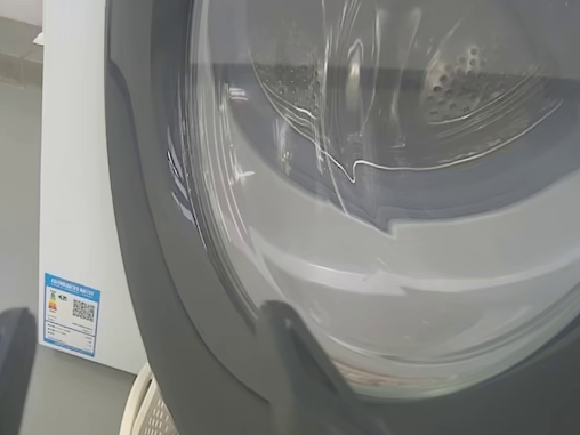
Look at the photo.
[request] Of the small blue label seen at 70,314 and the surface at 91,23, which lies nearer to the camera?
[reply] The surface at 91,23.
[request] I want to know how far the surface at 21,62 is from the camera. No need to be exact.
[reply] 1.14 meters.
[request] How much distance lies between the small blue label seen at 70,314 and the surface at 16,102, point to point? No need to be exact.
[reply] 0.73 meters.
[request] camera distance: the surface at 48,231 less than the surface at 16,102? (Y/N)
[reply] Y.
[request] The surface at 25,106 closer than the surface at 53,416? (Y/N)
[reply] N.
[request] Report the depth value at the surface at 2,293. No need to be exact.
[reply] 0.68 meters.
